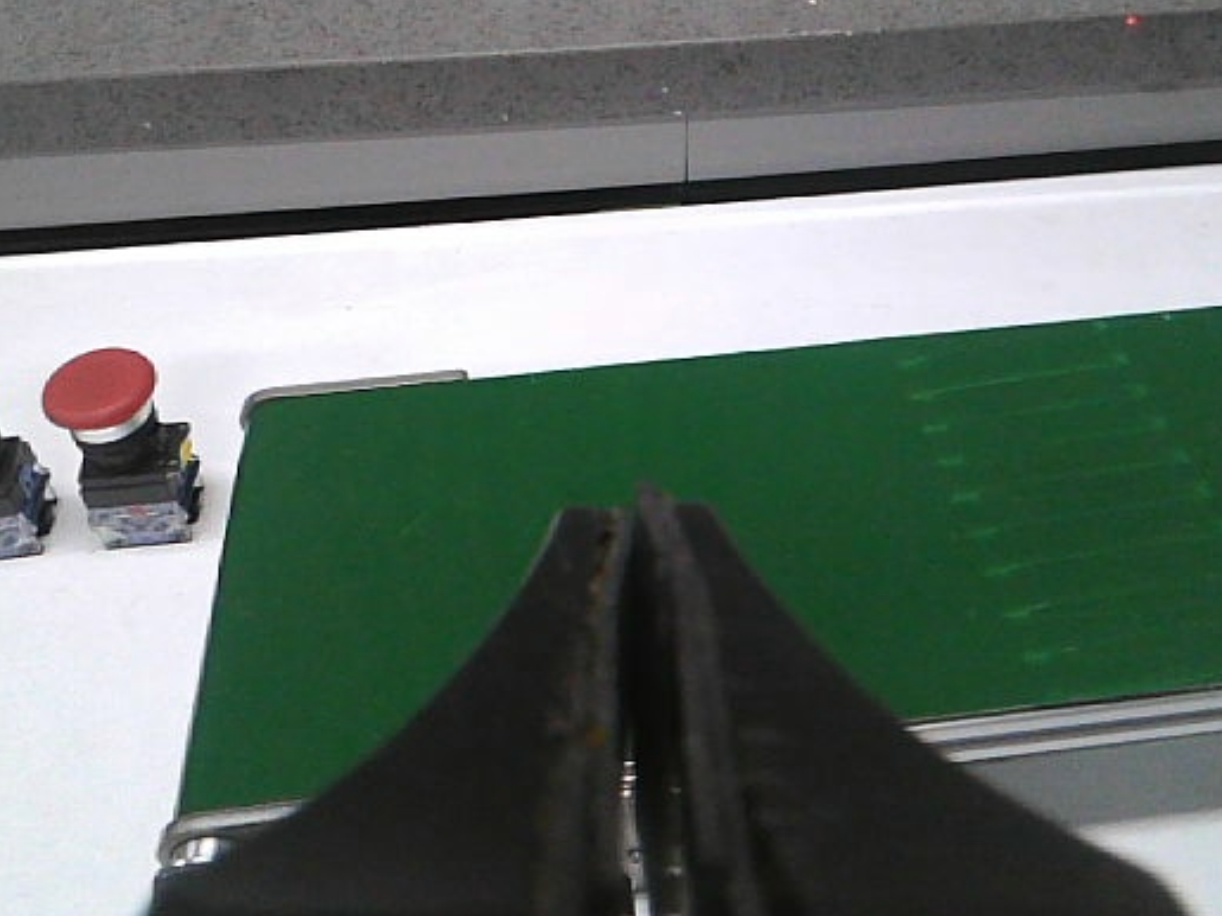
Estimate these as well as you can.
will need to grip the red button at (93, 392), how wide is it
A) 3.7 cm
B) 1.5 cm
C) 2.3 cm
A)
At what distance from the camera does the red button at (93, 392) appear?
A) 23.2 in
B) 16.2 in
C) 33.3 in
B)
